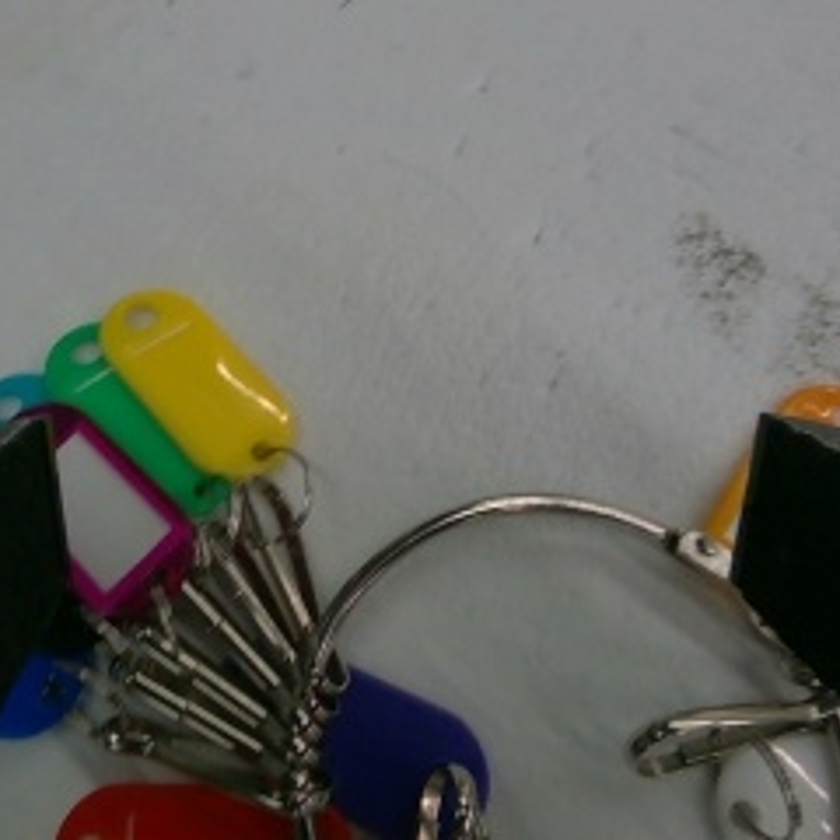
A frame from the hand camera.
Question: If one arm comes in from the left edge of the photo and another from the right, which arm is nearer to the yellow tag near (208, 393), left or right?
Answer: left

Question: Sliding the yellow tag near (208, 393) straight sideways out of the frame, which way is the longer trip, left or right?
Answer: right

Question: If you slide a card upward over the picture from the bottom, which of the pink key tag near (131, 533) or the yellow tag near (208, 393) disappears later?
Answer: the yellow tag

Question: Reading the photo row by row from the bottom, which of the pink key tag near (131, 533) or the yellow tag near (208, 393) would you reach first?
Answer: the pink key tag

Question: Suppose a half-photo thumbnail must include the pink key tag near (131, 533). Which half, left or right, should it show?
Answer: left

